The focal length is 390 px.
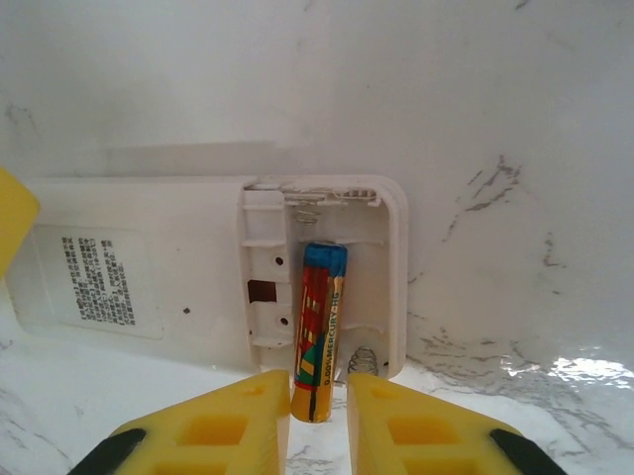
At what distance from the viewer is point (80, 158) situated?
0.12 metres

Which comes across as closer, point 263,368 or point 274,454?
point 274,454

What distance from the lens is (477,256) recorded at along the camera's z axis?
89 millimetres

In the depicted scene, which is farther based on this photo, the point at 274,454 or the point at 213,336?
the point at 213,336

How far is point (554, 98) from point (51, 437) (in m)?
0.22

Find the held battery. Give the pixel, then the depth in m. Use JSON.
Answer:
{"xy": [318, 316], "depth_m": 0.093}

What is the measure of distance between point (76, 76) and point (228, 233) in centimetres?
7.2

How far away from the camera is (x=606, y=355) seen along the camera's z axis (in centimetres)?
8.6

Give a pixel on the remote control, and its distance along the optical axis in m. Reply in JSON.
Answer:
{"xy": [178, 247], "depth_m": 0.095}

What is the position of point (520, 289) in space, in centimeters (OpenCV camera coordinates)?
(4.6, 1.1, 8.8)

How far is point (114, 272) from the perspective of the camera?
10.5cm

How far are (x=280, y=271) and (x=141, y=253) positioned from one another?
0.04 metres

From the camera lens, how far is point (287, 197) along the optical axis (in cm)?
9.2

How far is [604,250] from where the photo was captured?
0.264 ft

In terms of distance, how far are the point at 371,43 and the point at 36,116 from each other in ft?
0.36

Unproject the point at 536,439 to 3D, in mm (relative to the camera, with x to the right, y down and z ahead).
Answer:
(55, 50, 96)

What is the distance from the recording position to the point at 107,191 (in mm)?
100

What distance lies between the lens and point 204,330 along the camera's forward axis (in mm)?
99
